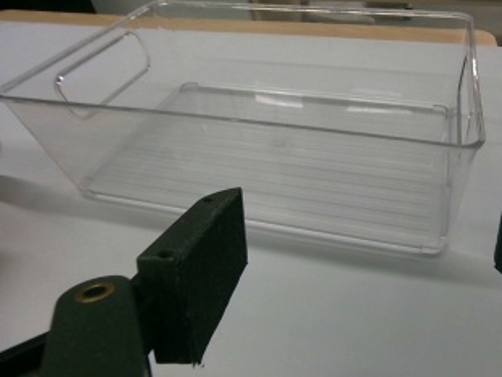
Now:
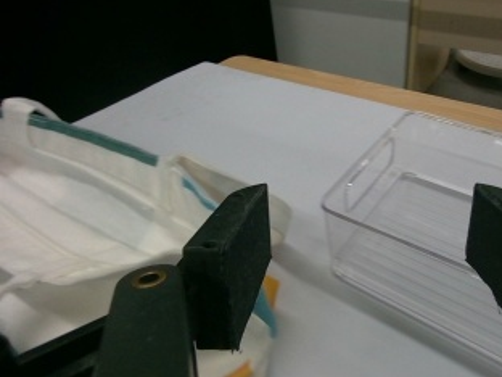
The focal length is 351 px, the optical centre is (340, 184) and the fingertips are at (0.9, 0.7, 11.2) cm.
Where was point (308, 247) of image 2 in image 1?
[53, 177]
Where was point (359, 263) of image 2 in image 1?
[125, 179]
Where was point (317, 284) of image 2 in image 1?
[60, 210]
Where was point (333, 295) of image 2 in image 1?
[81, 217]
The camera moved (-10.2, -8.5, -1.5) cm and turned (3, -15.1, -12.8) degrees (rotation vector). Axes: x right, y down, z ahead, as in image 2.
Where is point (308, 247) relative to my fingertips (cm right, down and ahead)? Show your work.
Same point in image 1: (53, 177)
Lens distortion: small
With the camera's turn undone = (53, 177) rotated by (-3, 15.1, 12.8) degrees = (188, 151)
Shift in x = 188 - 308 = -120 px
Pixels from centre = 188 - 340 = -152 px
Depth = (focal length * move right - pixels from centre * move ahead) / shift = (351 * (-10.2) - (-152) * (-1.5)) / (-120) = (-3580.2 - 228) / (-120) = -3808.2 / (-120) = 31.7 cm
Right of the camera = (x - centre x) * depth / focal length = (308 - 340) * 31.7 / 351 = -2.9 cm
Down from the camera = (y - centre y) * depth / focal length = (247 - 184) * 31.7 / 351 = 5.7 cm
Offset = (right, down, depth) - fingertips = (-2.9, 5.7, 31.7) - (0.9, 0.7, 11.2) = (-3.8, 5.0, 20.5) cm
Would closing now pinch that exact spot? no
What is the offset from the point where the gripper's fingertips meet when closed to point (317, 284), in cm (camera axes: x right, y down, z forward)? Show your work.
Same point in image 1: (60, 210)
Lens distortion: small
With the camera's turn undone = (60, 210) rotated by (-3, 15.1, 12.8) degrees = (186, 179)
Shift in x = 186 - 317 = -131 px
Pixels from centre = 186 - 340 = -154 px
Depth = (focal length * move right - pixels from centre * move ahead) / shift = (351 * (-10.2) - (-154) * (-1.5)) / (-131) = (-3580.2 - 231) / (-131) = -3811.2 / (-131) = 29.1 cm
Right of the camera = (x - centre x) * depth / focal length = (317 - 340) * 29.1 / 351 = -1.9 cm
Down from the camera = (y - centre y) * depth / focal length = (284 - 184) * 29.1 / 351 = 8.3 cm
Offset = (right, down, depth) - fingertips = (-1.9, 8.3, 29.1) - (0.9, 0.7, 11.2) = (-2.8, 7.6, 17.9) cm
Would closing now pinch that exact spot? no
